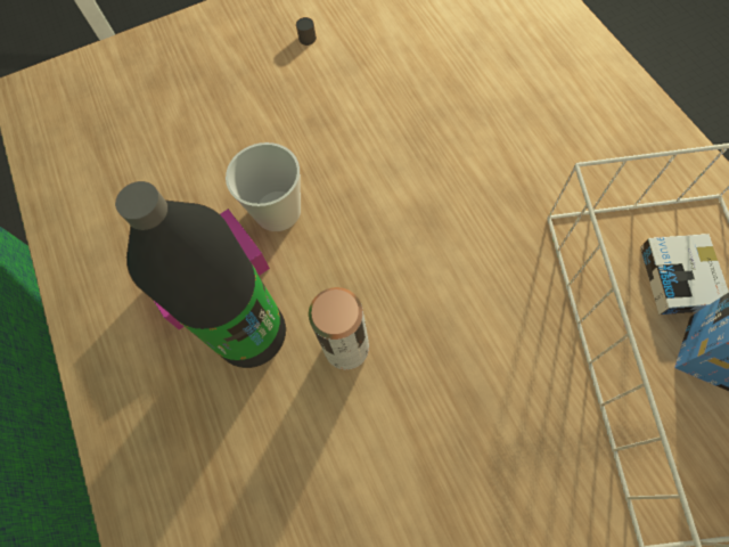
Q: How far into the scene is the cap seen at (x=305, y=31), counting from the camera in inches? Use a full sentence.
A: The cap seen at (x=305, y=31) is at a depth of 31.8in.
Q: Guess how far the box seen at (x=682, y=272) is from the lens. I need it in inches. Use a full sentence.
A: The box seen at (x=682, y=272) appears at a camera distance of 24.7in.
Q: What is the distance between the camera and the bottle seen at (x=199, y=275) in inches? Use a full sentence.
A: The camera is separated from the bottle seen at (x=199, y=275) by 16.5in.
